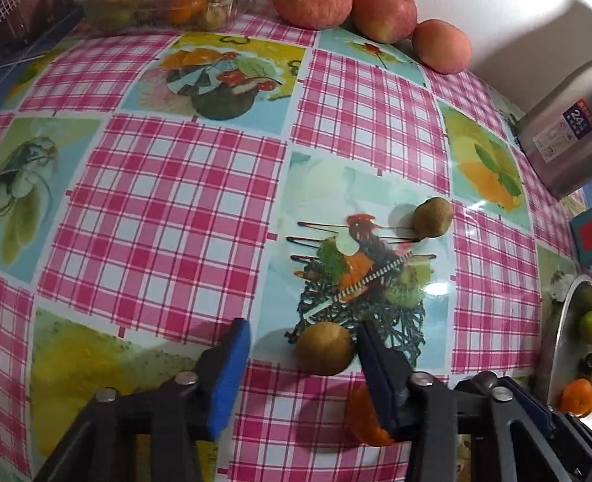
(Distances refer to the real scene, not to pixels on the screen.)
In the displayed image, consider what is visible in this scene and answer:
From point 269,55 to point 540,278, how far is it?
0.33 metres

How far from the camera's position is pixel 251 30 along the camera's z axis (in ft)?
0.70

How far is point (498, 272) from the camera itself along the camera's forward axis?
18.0 centimetres

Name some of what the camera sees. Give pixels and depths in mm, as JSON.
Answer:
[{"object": "small round brown fruit", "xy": [325, 349], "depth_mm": 115}]

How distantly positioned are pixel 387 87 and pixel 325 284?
0.615 ft

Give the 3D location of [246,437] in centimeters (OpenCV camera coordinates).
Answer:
(-2.5, 9.6, 11.2)

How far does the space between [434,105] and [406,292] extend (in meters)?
0.19

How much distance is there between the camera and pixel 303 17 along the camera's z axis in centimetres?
21.4

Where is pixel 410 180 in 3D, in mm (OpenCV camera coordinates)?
(81, -43, 185)

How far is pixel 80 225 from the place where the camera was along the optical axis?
0.13m

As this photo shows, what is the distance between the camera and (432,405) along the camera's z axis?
63 millimetres

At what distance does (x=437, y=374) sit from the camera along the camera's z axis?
14.3 cm

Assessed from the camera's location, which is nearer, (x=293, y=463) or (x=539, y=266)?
(x=293, y=463)

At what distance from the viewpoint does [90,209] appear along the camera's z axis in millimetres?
130

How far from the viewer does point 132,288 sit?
12.4 cm

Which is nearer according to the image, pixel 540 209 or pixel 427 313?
pixel 427 313

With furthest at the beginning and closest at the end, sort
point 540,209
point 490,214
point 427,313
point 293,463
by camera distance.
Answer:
1. point 540,209
2. point 490,214
3. point 427,313
4. point 293,463

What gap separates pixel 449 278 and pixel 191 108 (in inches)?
8.16
